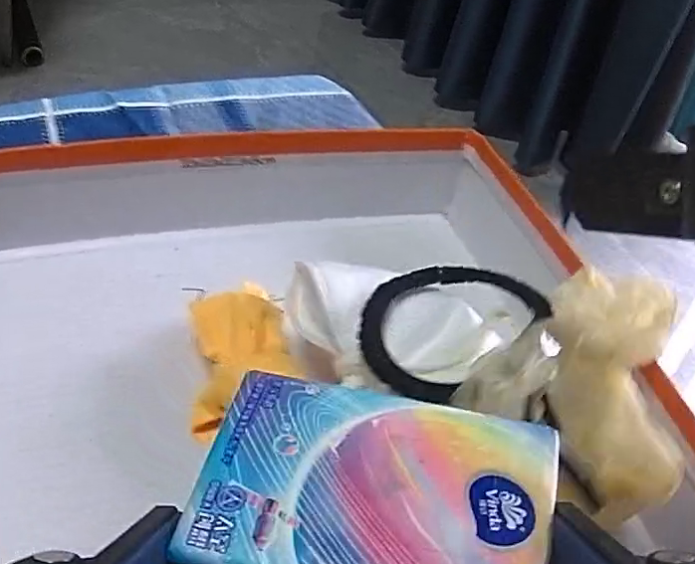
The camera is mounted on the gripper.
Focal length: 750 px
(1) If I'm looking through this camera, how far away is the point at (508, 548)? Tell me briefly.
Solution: The depth is 122mm.
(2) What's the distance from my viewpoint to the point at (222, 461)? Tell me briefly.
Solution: 138mm, roughly.
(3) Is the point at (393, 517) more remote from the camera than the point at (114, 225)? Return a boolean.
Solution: False
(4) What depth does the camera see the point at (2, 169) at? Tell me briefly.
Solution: Somewhere near 259mm.
